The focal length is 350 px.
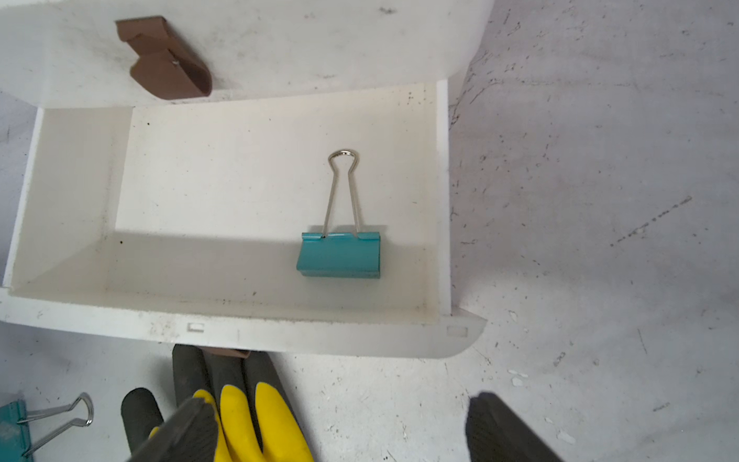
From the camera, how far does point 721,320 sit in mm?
225

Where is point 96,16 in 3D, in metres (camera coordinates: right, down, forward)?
(-0.103, -0.075, 0.119)

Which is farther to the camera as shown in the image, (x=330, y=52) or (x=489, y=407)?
(x=330, y=52)

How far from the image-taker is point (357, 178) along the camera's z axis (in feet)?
0.804

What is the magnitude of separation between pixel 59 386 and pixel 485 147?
0.351 metres

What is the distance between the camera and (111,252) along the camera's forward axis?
250 millimetres

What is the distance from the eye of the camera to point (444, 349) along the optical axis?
0.530 ft

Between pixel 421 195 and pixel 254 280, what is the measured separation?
127mm

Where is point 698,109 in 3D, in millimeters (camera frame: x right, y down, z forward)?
(207, -73, 241)

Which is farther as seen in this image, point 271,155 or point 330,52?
point 271,155

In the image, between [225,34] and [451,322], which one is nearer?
[225,34]

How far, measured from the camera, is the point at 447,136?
0.172 metres

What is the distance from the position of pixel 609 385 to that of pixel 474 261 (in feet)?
0.321

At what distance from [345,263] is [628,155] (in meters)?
0.192

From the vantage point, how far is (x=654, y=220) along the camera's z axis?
235mm

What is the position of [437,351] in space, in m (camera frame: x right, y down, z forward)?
(0.029, 0.049, 0.162)

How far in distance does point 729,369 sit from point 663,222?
8.1 centimetres

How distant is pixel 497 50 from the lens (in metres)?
0.256

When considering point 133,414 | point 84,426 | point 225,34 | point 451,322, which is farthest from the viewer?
point 84,426

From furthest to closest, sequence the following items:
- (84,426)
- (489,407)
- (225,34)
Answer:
(84,426) > (225,34) > (489,407)

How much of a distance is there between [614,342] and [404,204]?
0.145m

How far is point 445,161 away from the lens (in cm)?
17.0

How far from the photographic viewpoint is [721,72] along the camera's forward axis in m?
0.243
